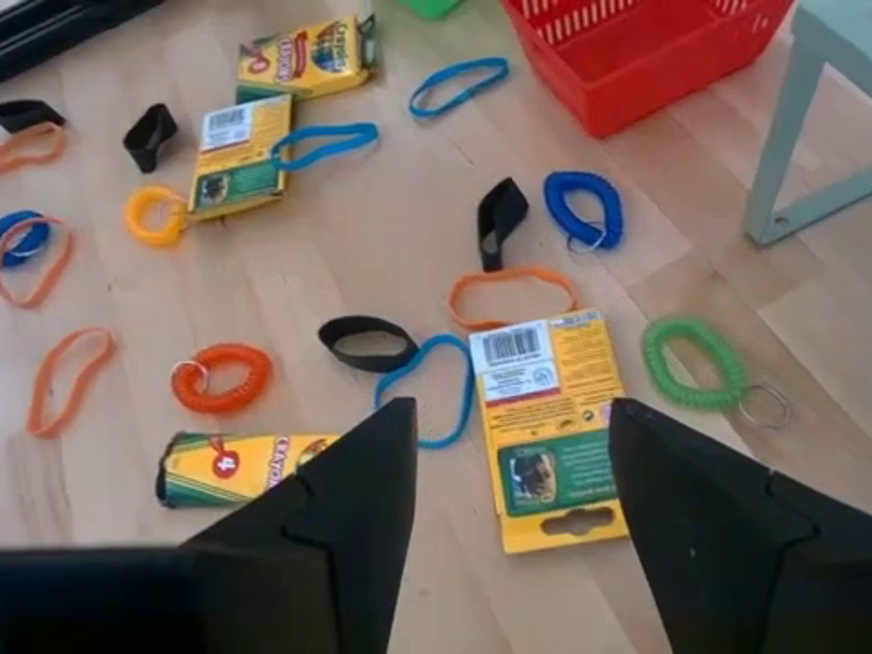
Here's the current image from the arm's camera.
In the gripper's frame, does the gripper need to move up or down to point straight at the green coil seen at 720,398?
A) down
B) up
A)
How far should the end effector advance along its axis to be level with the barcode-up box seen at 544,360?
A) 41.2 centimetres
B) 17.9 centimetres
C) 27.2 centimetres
B)
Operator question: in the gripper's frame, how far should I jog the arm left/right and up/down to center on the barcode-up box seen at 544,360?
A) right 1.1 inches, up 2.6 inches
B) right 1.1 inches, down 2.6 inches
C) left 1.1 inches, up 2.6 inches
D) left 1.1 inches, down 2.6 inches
B)
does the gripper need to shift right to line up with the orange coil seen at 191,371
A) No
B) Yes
A)
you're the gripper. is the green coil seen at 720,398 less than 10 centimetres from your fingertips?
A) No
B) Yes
A)
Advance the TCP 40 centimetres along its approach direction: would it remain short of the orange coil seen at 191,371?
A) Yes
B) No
B)
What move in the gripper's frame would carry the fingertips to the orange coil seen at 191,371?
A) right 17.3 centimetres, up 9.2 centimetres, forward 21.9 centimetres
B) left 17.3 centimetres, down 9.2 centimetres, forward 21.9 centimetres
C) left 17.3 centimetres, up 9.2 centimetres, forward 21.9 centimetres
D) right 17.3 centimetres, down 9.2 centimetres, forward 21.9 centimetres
B)
